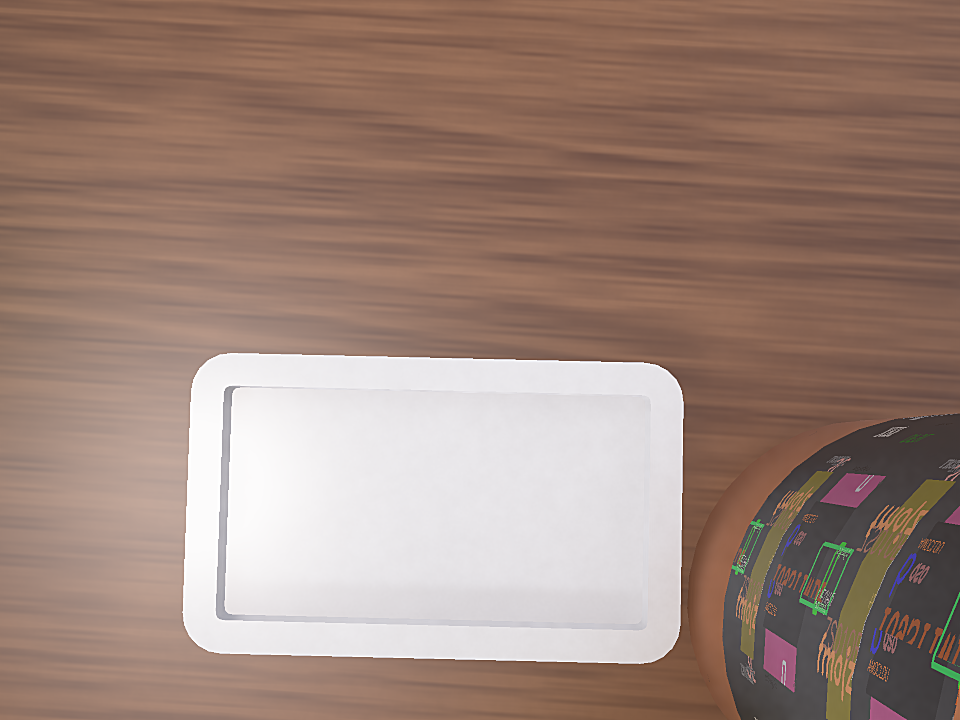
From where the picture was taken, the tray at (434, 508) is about 10.5 inches away.
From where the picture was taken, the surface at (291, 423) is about 10.5 inches away.
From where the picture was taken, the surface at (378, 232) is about 10.7 inches away.
